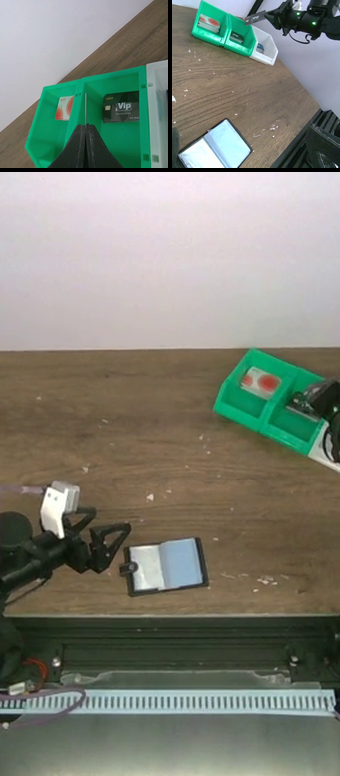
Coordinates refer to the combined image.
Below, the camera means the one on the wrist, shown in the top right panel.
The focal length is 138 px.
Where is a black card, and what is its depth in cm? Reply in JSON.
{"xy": [255, 17], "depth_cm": 51.0}
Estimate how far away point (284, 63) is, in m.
0.809
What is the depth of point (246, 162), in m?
0.315
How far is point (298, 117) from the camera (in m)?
0.524
